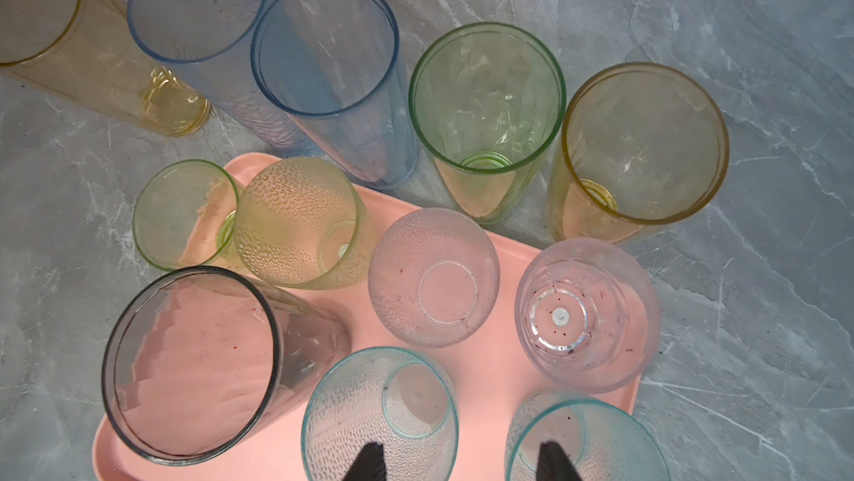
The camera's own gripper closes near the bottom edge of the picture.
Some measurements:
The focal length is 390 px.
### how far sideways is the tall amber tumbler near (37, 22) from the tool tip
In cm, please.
Left by 29.3 cm.

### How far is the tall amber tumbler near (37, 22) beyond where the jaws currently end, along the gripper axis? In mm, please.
Approximately 229 mm.

